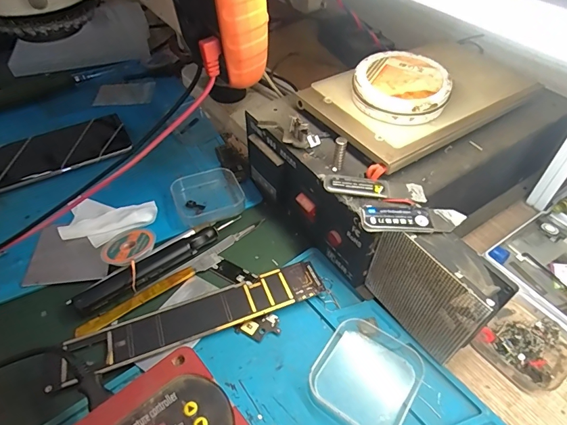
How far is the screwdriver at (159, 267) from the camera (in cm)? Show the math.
Edge pixels: (76, 310), (240, 217)
Actual span parallel to the image plane ≈ 15.9 cm
Span in pixels = √((240 - 76)² + (310 - 217)²) = 189 px
Focal length ≈ 380 px
Distance from the camera = focal length · actual span / span in pixels = 380 · 15.9 / 189 = 32.0 cm
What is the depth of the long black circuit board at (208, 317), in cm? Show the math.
Edge pixels: (70, 350), (312, 266)
Actual span parallel to the image plane ≈ 19.6 cm
Span in pixels = √((312 - 70)² + (350 - 266)²) = 256 px
Distance from the camera = focal length · actual span / span in pixels = 380 · 19.6 / 256 = 29.1 cm
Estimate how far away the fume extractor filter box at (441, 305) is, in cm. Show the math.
Edge pixels: (382, 233), (482, 328)
Actual span parallel to the image plane ≈ 9.5 cm
Span in pixels = √((482 - 382)² + (328 - 233)²) = 138 px
Distance from the camera = focal length · actual span / span in pixels = 380 · 9.5 / 138 = 26.2 cm
